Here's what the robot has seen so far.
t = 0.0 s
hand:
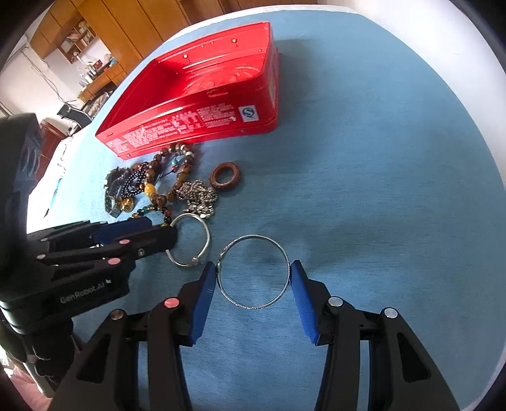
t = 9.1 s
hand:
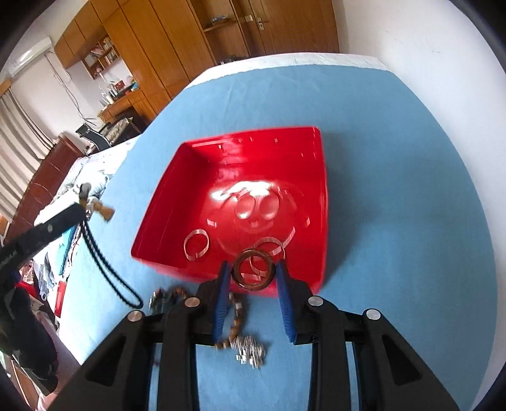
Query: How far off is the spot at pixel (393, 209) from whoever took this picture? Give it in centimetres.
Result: 24 centimeters
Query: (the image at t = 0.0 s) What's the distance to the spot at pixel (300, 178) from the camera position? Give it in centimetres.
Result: 16 centimeters
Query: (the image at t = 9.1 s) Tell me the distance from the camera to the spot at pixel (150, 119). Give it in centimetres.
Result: 233 centimeters
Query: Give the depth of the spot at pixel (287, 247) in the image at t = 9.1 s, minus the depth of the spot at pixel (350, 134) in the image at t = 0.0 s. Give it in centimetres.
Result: 8 centimeters
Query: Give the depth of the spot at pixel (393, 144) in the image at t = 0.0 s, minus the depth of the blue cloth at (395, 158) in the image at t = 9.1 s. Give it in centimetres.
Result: -13 centimeters
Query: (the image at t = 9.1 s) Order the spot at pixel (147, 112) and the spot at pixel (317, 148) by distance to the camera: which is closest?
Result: The spot at pixel (317, 148)
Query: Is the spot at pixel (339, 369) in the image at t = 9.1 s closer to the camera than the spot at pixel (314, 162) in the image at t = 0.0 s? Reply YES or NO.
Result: YES
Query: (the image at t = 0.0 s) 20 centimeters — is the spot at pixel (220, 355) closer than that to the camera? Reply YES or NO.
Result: YES
